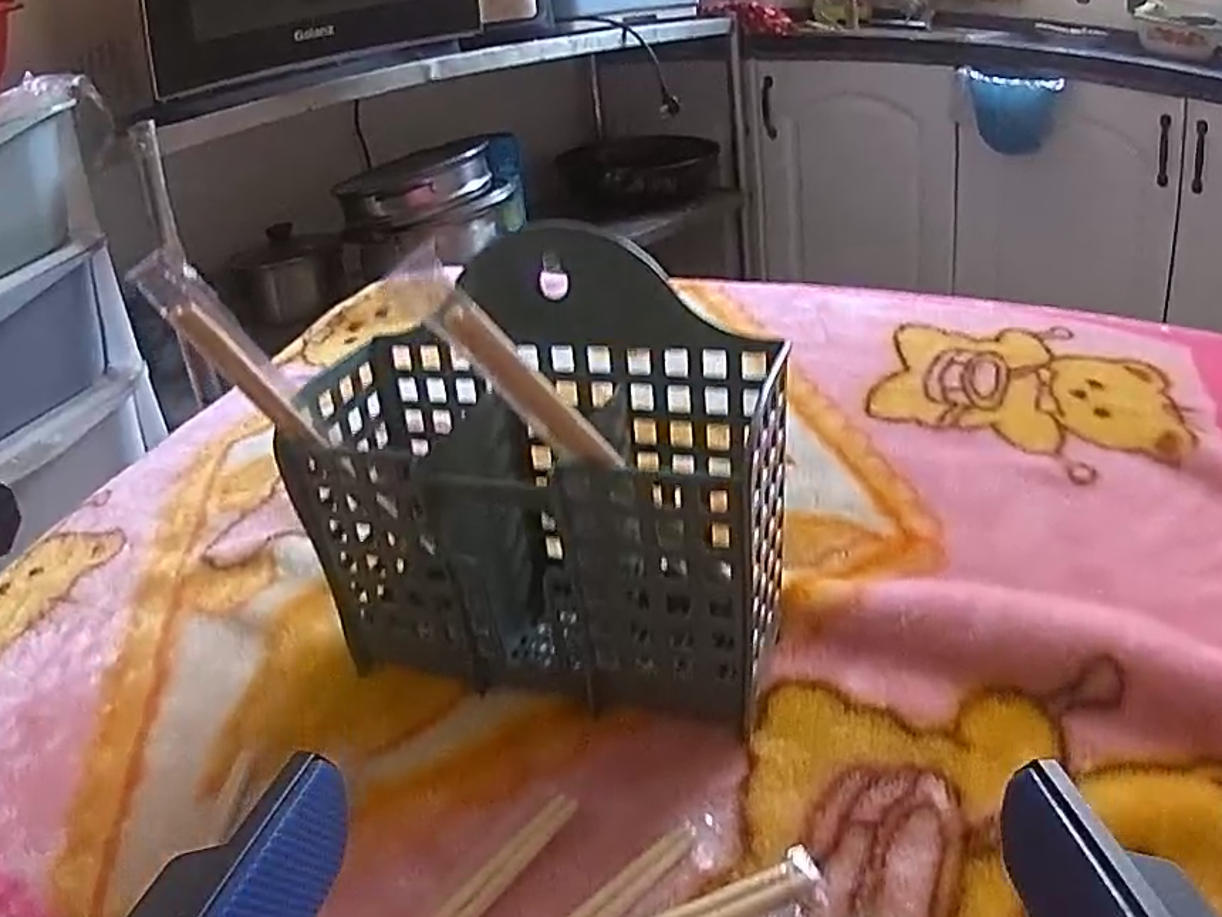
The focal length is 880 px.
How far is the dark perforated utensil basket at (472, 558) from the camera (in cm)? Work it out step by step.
Real span ≈ 17.7 cm
Opposite edges: (502, 685), (576, 225)
Apparent span = √((576 − 502)² + (685 − 225)²) = 466 px
Distance from the camera = focal length × real span ÷ apparent span = 880 × 17.7 ÷ 466 = 33.4 cm
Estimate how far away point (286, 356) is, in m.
0.681
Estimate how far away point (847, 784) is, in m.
0.287
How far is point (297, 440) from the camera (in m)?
0.293
